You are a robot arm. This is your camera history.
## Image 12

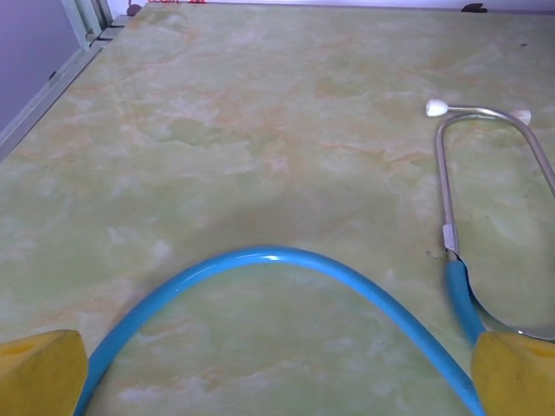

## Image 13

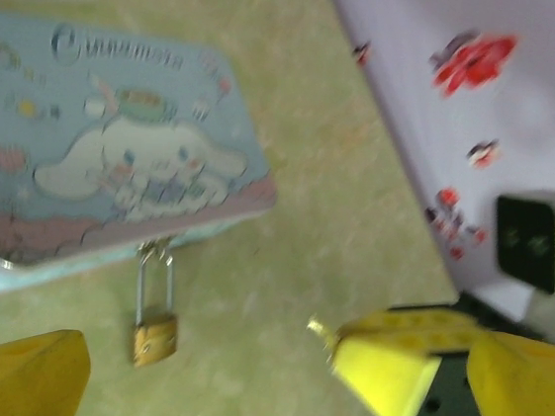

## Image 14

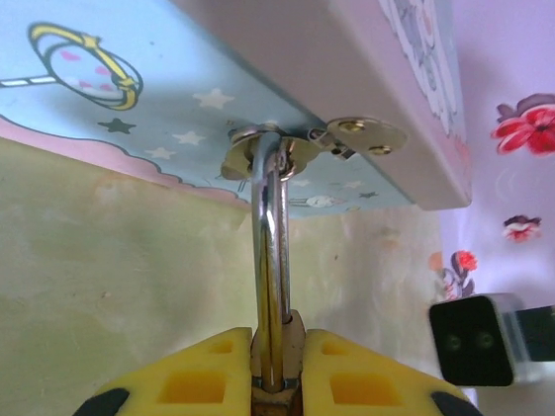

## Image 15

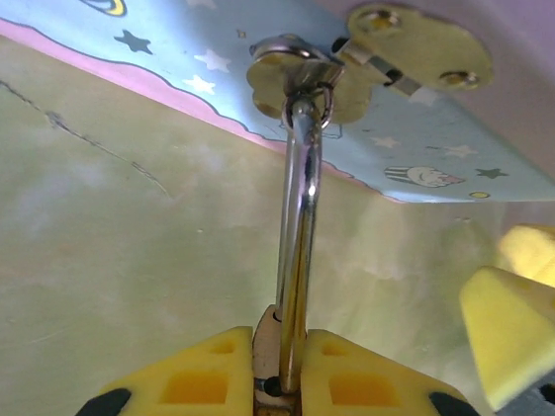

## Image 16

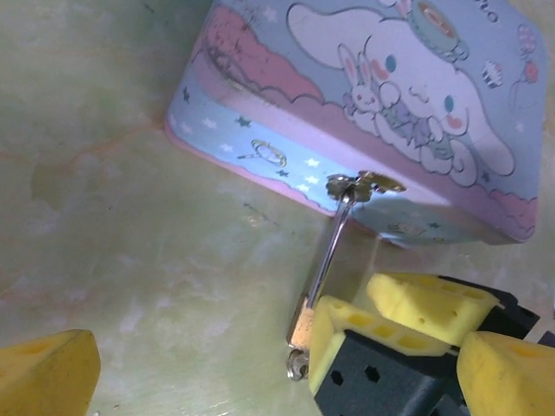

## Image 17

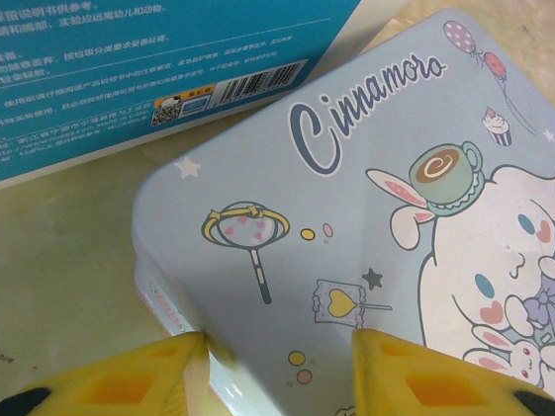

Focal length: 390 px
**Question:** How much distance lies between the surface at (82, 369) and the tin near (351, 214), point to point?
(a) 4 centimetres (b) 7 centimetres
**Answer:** b

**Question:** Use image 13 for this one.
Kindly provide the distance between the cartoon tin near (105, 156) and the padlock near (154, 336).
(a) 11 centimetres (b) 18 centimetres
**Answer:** a

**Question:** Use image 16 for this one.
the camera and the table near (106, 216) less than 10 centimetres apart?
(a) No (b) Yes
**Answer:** a

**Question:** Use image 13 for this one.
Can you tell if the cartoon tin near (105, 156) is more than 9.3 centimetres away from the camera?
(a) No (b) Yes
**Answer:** b

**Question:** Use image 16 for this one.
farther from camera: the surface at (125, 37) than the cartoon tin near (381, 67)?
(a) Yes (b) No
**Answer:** a

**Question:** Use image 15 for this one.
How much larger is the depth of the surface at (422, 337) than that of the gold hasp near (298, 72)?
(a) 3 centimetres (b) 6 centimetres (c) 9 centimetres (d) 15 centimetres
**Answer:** c

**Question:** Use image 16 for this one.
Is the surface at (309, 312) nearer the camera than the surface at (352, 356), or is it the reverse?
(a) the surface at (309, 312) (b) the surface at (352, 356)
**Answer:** b

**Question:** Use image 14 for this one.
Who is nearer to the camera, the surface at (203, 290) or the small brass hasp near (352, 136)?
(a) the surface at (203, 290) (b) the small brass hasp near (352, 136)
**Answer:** b

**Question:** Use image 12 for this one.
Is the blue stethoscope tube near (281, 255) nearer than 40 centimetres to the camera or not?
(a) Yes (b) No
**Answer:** a

